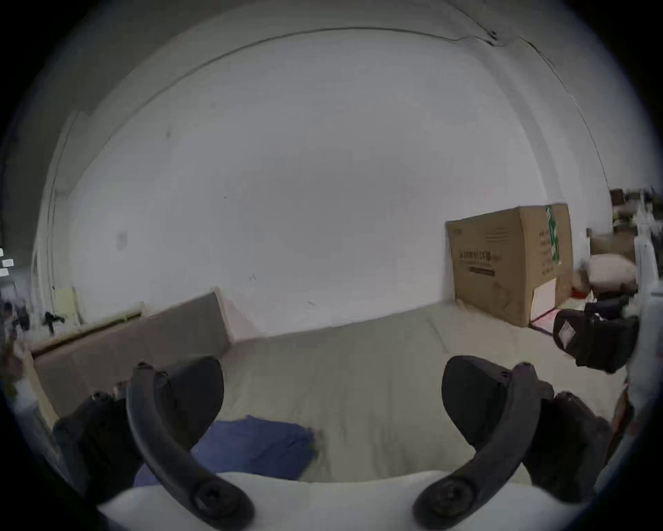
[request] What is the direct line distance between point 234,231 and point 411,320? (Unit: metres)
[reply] 1.145 metres
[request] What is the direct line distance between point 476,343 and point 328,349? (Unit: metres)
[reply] 0.636 metres
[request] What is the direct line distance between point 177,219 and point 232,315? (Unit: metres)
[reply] 0.798 metres
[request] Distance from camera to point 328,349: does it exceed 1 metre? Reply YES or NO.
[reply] NO
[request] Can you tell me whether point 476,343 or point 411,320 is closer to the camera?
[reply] point 476,343
